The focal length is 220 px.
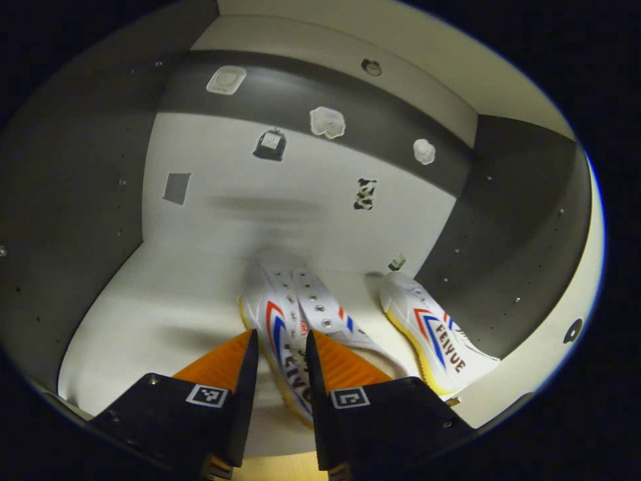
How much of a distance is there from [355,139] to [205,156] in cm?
18.3

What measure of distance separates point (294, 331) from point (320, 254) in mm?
176

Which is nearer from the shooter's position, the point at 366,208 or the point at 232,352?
the point at 232,352

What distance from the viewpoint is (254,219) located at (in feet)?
0.845

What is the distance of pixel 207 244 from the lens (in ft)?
0.835

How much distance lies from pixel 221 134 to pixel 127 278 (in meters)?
0.212

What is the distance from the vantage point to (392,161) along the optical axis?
0.272 meters

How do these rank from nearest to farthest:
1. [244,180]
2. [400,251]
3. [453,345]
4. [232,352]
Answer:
[232,352], [453,345], [244,180], [400,251]

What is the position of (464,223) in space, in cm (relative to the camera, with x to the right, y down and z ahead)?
(26.1, -3.5, 32.0)

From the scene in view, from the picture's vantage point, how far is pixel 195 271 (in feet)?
0.720

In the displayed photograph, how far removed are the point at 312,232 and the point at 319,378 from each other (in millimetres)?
227

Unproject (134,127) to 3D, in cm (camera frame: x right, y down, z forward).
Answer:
(-17.6, -13.3, 12.0)

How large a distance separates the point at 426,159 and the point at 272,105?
0.239 metres

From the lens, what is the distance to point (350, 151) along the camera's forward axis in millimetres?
248

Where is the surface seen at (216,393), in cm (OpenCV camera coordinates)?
(-3.7, 6.7, 5.4)

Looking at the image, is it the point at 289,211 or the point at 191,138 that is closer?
the point at 191,138

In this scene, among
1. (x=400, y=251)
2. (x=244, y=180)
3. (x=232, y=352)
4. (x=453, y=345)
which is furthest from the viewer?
(x=400, y=251)

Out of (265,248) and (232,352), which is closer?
(232,352)

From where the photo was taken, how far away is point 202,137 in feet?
0.610

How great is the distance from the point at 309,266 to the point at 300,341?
7.18 inches

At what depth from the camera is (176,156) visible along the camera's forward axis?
186mm

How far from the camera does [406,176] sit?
0.949 feet

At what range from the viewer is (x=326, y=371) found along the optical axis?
9.0 cm
